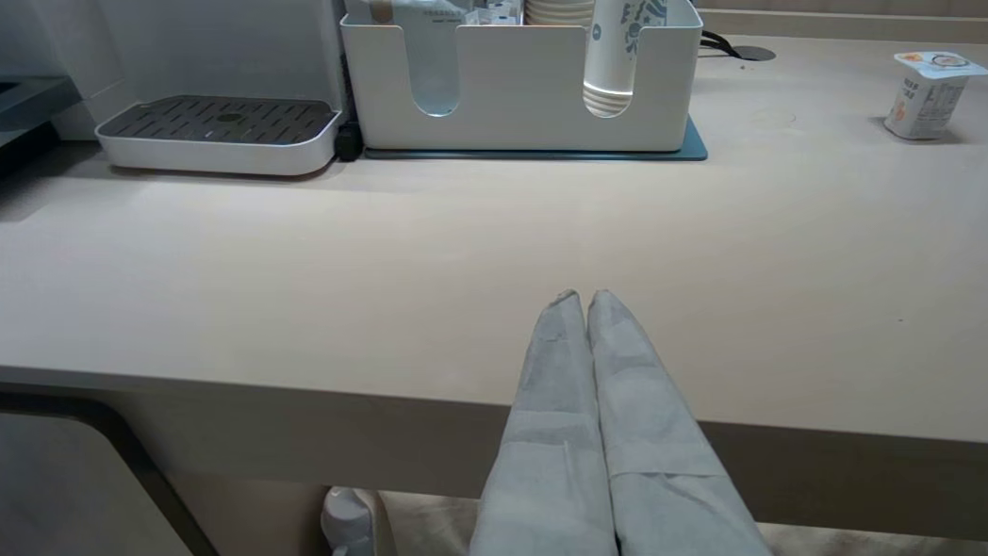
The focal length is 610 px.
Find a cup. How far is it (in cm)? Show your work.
Location: (932, 95)
Edge pixels: (930, 138), (943, 51)
Apparent span = √((943 − 930)² + (138 − 51)²) = 88 px
Actual span ≈ 7.8 cm
Distance = focal length × actual span ÷ apparent span = 610 × 7.8 ÷ 88 = 54.1 cm
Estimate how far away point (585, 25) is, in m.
0.490
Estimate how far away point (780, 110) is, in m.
0.623
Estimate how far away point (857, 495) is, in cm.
34.7
